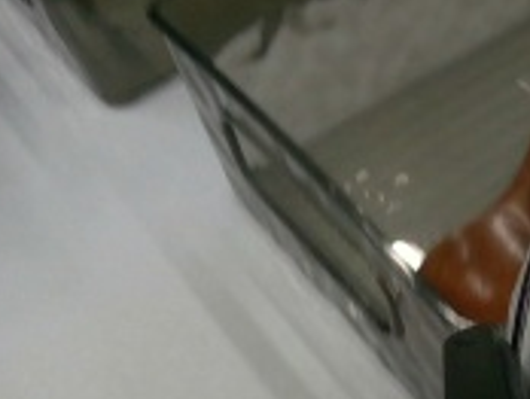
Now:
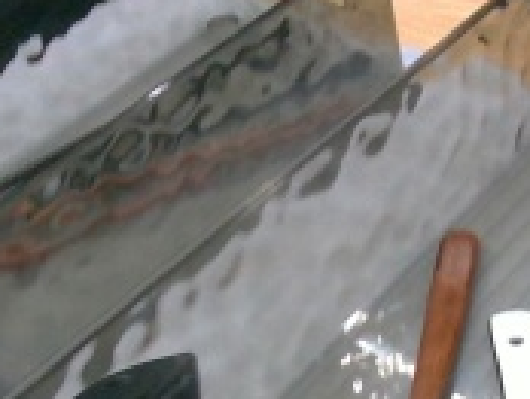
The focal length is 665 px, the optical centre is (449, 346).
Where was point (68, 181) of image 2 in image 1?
out of view
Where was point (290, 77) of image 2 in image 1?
out of view
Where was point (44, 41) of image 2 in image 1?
out of view
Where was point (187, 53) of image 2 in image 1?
out of view
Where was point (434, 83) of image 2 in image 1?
out of view
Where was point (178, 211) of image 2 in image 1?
out of view
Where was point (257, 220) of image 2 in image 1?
out of view
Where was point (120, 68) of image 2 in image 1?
out of view
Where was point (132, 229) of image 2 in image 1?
out of view
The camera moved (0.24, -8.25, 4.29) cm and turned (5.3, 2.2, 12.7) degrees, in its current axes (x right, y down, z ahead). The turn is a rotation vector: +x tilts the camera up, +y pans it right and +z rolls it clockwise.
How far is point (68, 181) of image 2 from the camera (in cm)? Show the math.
Same point in image 1: out of view, so can't triangulate
Depth by eye: about 21.5 cm
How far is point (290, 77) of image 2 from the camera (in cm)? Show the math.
Same point in image 1: out of view, so can't triangulate
Depth by eye: about 26.8 cm
